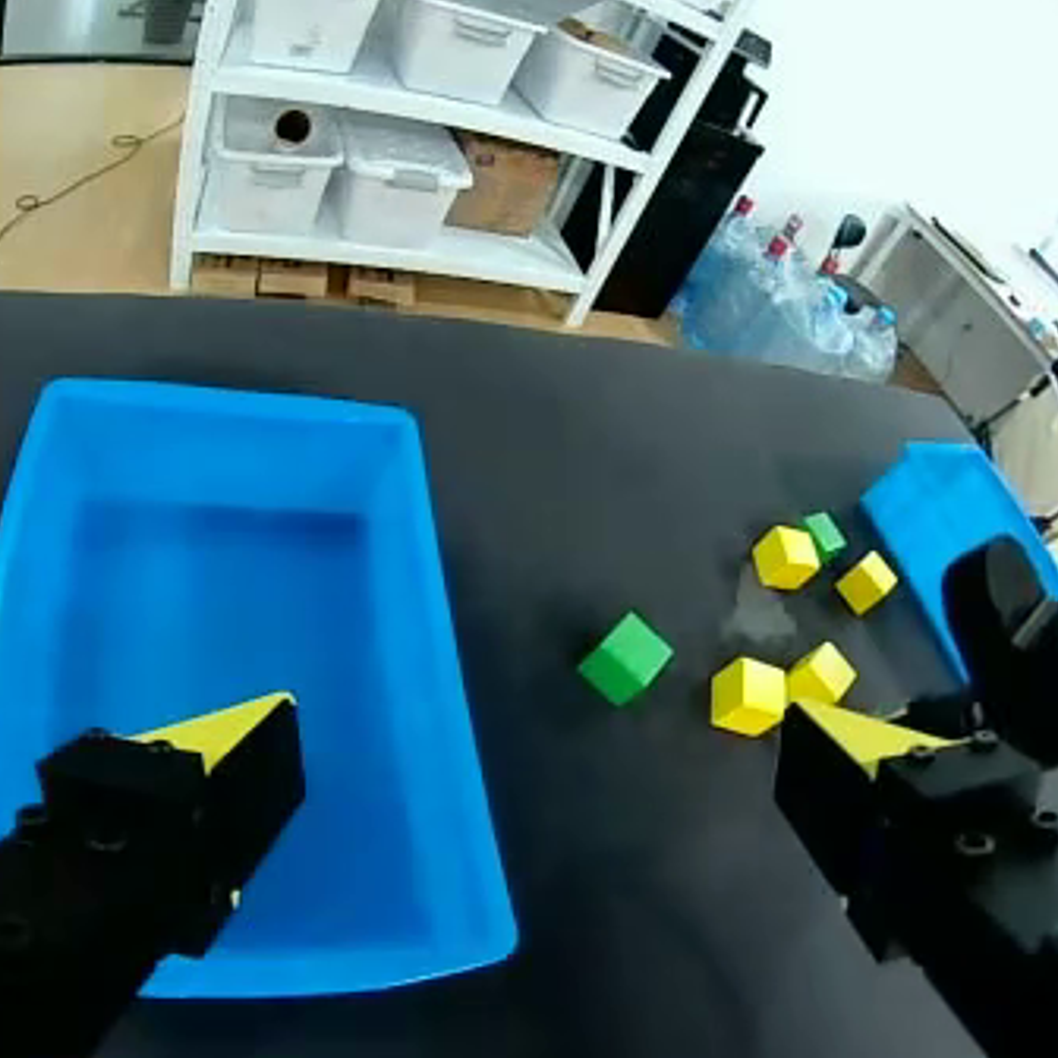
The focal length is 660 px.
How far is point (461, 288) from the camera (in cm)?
177.7
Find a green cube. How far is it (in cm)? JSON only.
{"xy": [628, 656], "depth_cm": 30.5}
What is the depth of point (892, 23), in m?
1.715
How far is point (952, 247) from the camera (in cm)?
218.0
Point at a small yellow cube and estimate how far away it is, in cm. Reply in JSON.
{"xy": [867, 584], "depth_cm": 42.8}
